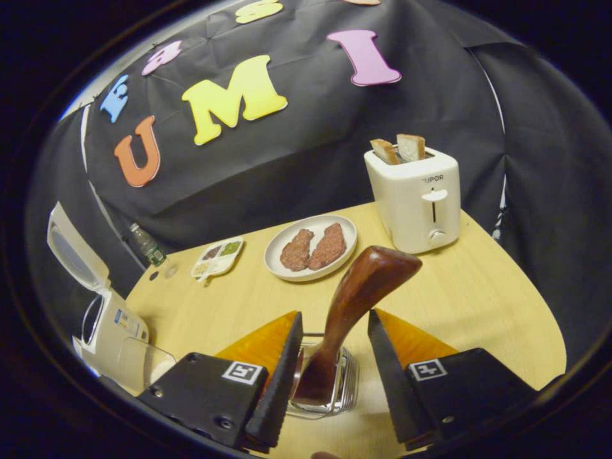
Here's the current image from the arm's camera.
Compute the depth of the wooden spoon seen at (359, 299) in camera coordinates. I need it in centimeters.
10.4 centimeters
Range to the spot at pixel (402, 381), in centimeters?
5.5 centimeters
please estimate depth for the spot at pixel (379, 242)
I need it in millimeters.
377 millimeters
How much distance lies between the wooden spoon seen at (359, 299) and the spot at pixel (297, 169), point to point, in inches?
23.5 inches
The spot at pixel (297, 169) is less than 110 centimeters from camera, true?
yes
